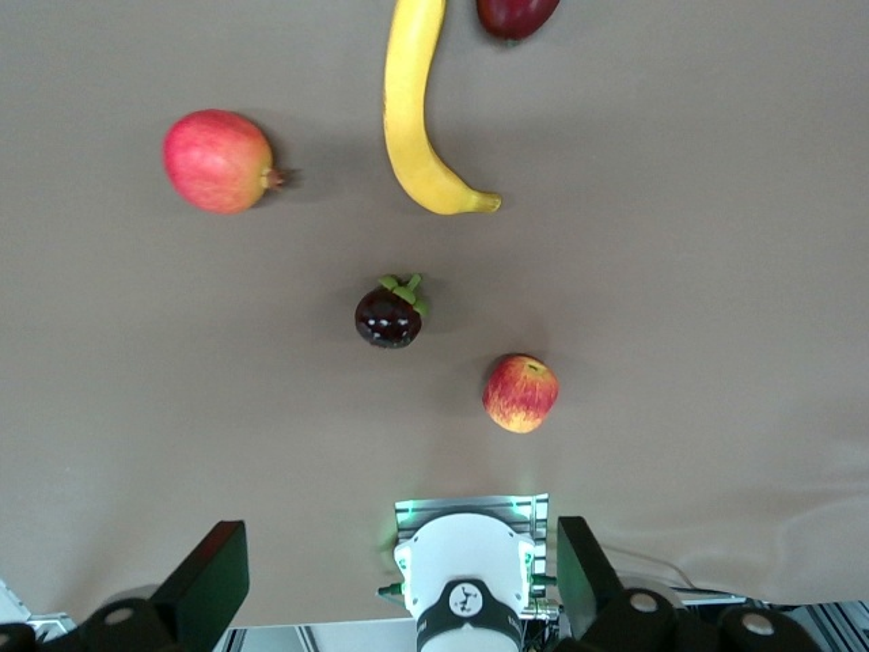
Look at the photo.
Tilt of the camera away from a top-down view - 31°
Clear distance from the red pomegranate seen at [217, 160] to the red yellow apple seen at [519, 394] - 25.9 centimetres
